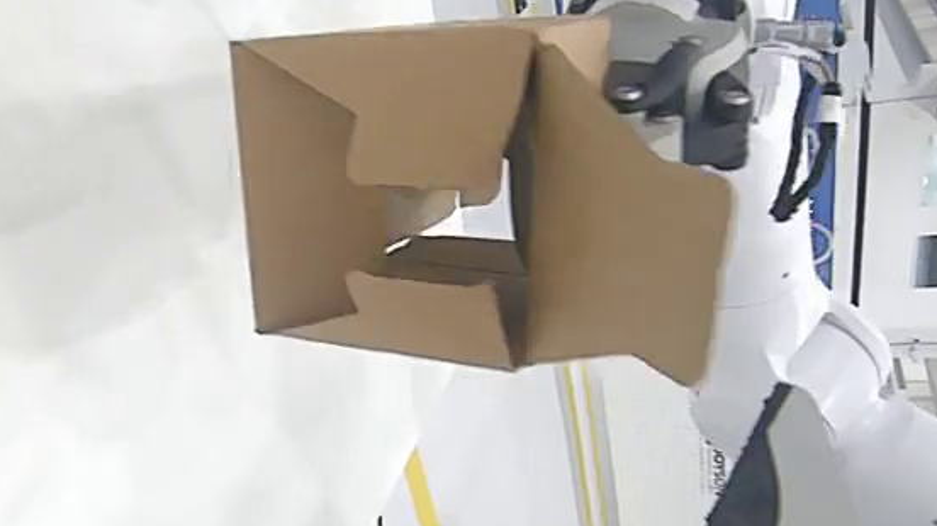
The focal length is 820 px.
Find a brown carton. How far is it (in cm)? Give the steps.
Location: (367, 131)
Endpoints: (476, 24), (493, 365)
Size in the image = √((493 − 476)² + (365 − 24)²) = 341 px
Physical size ≈ 7.9 cm
Depth = focal length × physical size / size in the image = 820 × 7.9 / 341 = 19.0 cm
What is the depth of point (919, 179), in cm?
563.1
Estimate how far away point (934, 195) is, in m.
5.597
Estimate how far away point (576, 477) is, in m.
3.671
